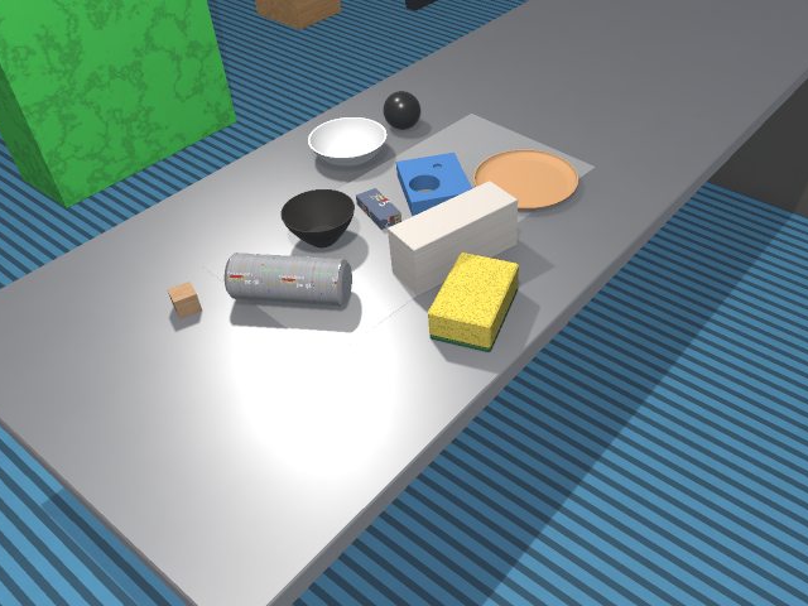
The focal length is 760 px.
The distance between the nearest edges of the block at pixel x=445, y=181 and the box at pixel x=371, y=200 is 0.7 inches.
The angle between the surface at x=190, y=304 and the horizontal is 89 degrees.
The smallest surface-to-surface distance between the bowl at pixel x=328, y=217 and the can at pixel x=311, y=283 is 1.5 inches.
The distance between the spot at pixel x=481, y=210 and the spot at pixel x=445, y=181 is 5.7 inches.
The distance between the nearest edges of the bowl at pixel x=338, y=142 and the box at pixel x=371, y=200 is 2.4 inches.
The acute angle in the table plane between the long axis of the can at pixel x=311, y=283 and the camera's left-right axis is 10 degrees.
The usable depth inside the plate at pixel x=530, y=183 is 0.3 inches.
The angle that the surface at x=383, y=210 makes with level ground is 1 degree.
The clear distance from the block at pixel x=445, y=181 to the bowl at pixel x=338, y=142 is 1.4 inches.
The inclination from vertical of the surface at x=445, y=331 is 1 degree.
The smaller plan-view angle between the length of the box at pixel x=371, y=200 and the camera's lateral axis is 61 degrees.
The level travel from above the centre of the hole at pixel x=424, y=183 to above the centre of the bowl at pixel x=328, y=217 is 6.0 inches.
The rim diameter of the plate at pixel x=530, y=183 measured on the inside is 5.5 inches.
